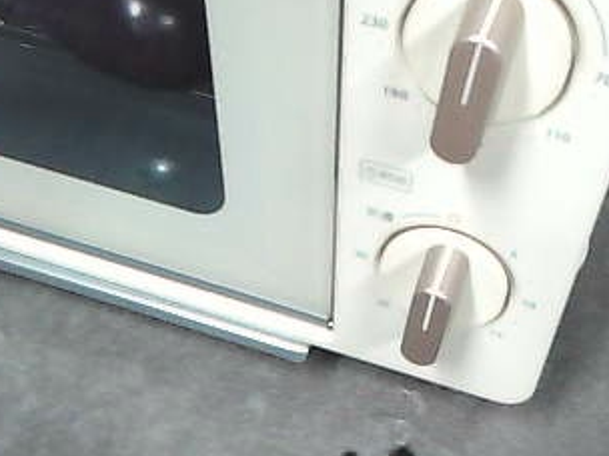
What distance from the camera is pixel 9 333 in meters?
0.323

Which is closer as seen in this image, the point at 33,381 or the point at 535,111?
the point at 535,111

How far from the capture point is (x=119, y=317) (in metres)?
0.328

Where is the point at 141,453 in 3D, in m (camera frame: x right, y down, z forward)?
(-0.052, 0.072, 0.291)

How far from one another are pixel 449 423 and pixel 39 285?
15.6cm

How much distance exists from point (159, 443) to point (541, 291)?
0.137 m

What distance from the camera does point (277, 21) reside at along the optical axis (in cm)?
20.3

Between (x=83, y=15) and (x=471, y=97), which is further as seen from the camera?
(x=83, y=15)

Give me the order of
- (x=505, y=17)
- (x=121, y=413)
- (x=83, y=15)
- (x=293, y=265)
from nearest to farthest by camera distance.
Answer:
1. (x=505, y=17)
2. (x=83, y=15)
3. (x=293, y=265)
4. (x=121, y=413)

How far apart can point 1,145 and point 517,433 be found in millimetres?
188

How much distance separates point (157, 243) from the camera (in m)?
0.287

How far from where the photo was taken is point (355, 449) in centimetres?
29.1

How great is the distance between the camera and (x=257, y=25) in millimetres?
207

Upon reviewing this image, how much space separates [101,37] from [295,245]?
7.6 centimetres

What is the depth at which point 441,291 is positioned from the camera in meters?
0.218

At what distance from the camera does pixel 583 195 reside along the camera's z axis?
0.201 metres

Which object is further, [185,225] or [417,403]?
[417,403]

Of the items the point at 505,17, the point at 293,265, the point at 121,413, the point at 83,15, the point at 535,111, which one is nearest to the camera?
the point at 505,17

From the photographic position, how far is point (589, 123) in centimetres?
18.6

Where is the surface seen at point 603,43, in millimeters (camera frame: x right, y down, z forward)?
(58, -36, 172)

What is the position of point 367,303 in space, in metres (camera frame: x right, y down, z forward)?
(0.018, 0.022, 0.259)

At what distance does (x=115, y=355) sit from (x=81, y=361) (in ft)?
0.037

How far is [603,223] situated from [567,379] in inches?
3.16
